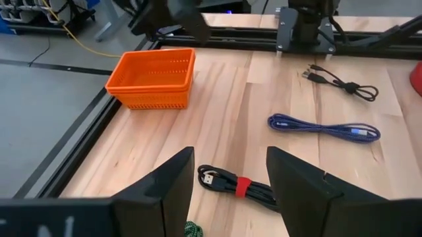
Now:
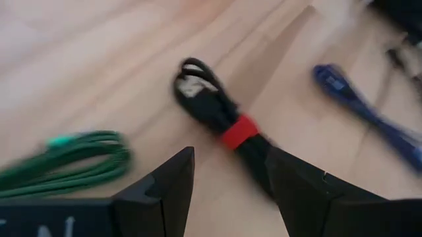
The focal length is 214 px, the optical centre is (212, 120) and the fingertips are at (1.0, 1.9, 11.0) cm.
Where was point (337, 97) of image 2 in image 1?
[288, 130]
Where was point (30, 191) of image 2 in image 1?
out of view
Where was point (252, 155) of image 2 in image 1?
[257, 196]
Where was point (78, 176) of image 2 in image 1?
out of view
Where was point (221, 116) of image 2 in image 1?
[228, 185]
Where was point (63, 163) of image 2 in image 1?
out of view
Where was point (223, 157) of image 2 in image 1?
[242, 203]
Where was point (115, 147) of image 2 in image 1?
[192, 228]
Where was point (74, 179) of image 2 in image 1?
out of view
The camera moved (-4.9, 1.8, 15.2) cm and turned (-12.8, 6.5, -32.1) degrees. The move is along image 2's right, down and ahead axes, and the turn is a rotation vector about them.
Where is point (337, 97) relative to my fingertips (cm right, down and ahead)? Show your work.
Match in image 1: (288, 130)
Lens distortion: small
Without the rotation = (288, 130) rotated by (12.8, -6.5, 32.1) degrees = (259, 116)
Disparity in x = 259 − 337 = -78 px
Pixels from centre = 259 − 212 = 47 px
Depth = (focal length × move right − pixels from centre × move ahead) ÷ disparity = (214 × (-4.9) − 47 × 15.2) ÷ (-78) = (-1048.6 − 714.4) ÷ (-78) = -1763 ÷ (-78) = 22.6 cm
Right of the camera = (x − centre x) × depth ÷ focal length = (337 − 212) × 22.6 ÷ 214 = 13.2 cm
Down from the camera = (y − centre y) × depth ÷ focal length = (97 − 120) × 22.6 ÷ 214 = -2.4 cm
Offset = (right, down, depth) − fingertips = (13.2, -2.4, 22.6) − (1.0, 1.9, 11.0) = (12.2, -4.3, 11.6) cm
Would closing now pinch that exact spot? no
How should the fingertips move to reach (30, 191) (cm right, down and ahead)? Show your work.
Match in image 1: out of view, so can't triangulate
Depth by eye ≈ 11.8 cm
Right of the camera ≈ -10.2 cm
Down from the camera ≈ 4.0 cm
Offset = (right, down, depth) − fingertips = (-10.2, 4.0, 11.8) − (1.0, 1.9, 11.0) = (-11.2, 2.1, 0.8) cm
Would closing now pinch that exact spot? no
